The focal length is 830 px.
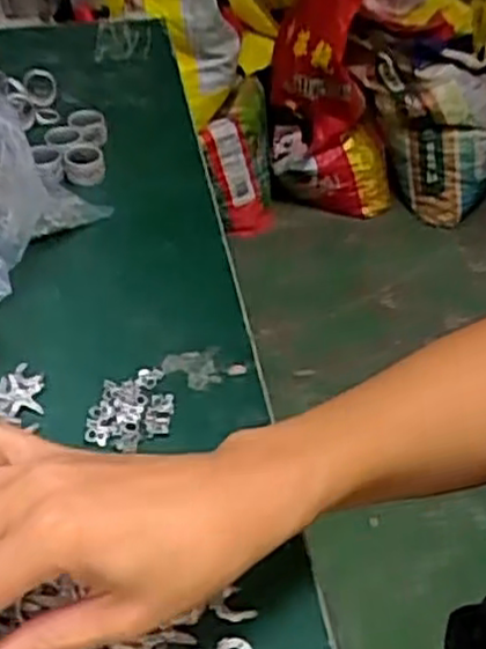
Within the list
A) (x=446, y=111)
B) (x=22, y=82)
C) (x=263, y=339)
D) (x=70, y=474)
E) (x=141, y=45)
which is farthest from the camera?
(x=446, y=111)

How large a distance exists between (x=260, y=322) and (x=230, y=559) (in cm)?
134.8

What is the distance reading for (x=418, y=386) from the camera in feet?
1.232

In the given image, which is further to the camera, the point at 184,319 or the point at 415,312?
the point at 415,312

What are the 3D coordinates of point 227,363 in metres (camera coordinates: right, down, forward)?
(-0.009, 0.022, 0.469)

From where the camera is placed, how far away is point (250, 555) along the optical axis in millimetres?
290

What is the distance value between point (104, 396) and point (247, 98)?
1390 millimetres

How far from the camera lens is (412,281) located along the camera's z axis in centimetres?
170.1

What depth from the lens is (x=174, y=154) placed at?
2.055 feet

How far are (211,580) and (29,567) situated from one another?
6.1cm

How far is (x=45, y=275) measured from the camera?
51.9cm

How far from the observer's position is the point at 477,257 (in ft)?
5.725

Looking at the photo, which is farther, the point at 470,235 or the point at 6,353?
the point at 470,235

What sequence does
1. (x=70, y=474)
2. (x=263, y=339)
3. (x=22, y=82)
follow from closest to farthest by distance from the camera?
(x=70, y=474) → (x=22, y=82) → (x=263, y=339)

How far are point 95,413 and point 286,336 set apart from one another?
1173 millimetres

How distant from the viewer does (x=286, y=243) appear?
5.954ft

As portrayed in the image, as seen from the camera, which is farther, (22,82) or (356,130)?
(356,130)

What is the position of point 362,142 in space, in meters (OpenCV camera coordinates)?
(0.263, -0.397, 1.825)

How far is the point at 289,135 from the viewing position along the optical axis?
1.768 m

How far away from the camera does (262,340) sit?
1.596m

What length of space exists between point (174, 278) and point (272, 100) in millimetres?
1350

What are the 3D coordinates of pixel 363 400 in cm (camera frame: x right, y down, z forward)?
(5.4, 3.4, 36.4)

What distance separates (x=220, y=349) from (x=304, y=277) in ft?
4.098
